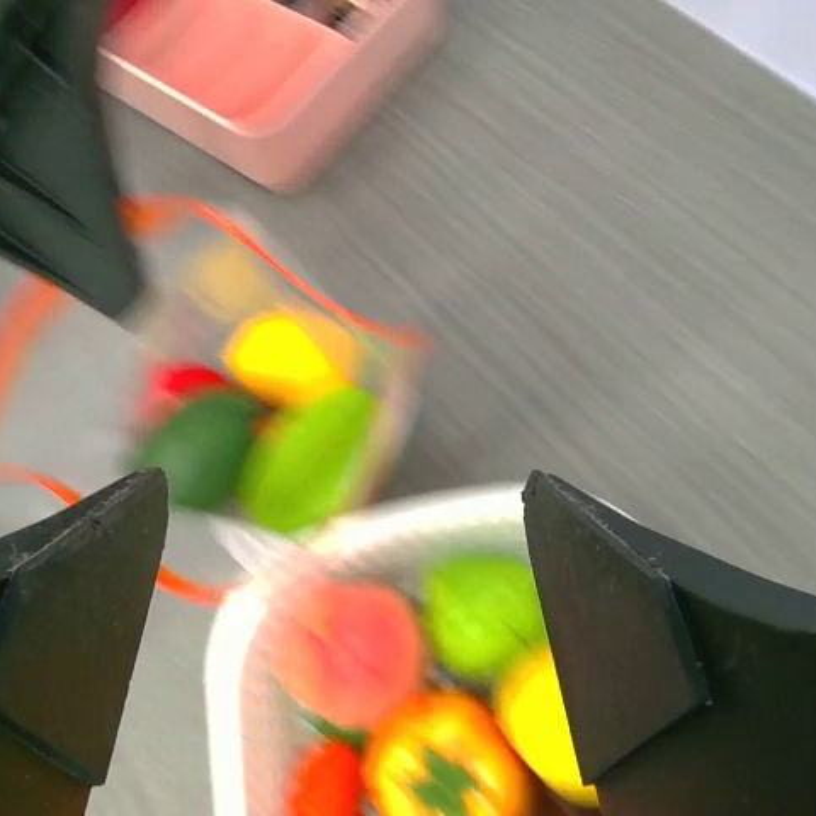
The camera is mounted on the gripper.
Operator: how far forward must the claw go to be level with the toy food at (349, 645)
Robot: approximately 43 mm
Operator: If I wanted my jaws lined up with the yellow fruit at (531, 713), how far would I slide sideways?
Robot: 82 mm to the right
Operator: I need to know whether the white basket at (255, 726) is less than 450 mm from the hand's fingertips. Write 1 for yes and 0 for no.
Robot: 1
